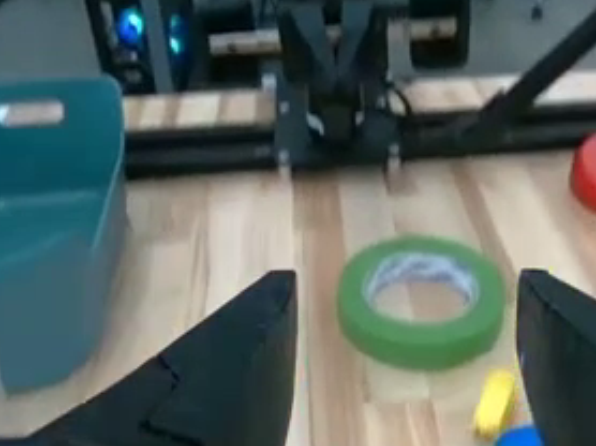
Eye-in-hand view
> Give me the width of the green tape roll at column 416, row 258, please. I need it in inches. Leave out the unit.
4.6
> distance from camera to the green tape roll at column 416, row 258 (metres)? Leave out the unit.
0.541
